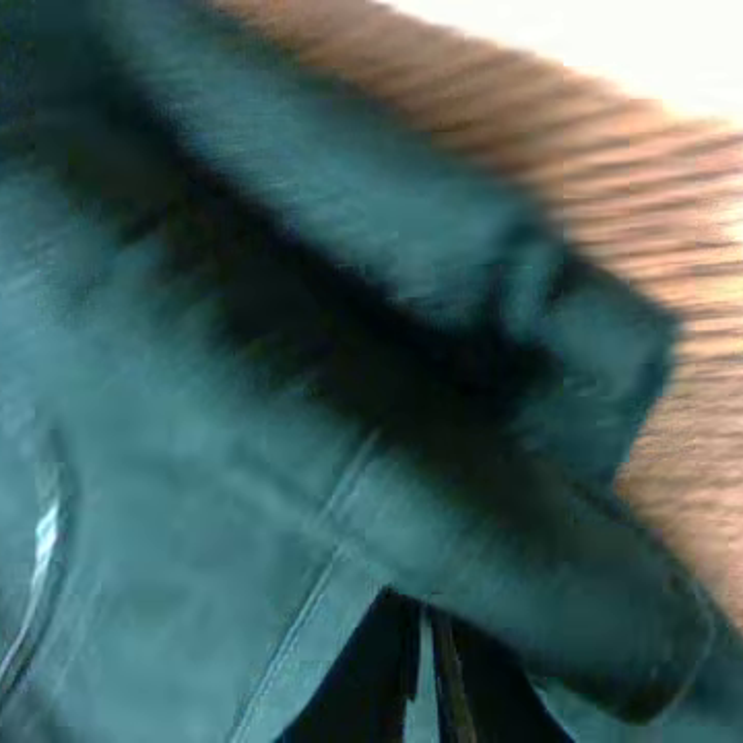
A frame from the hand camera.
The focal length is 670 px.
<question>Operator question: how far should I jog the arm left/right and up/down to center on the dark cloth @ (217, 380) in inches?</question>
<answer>Shift it 1.4 inches to the left and 0.9 inches up.</answer>
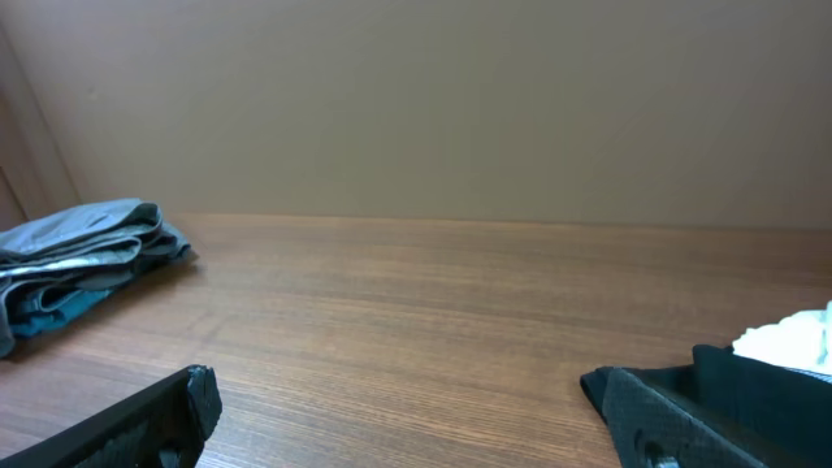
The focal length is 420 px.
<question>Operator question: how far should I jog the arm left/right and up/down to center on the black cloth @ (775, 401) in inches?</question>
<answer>Shift it 9.3 inches to the right and 5.6 inches down.</answer>
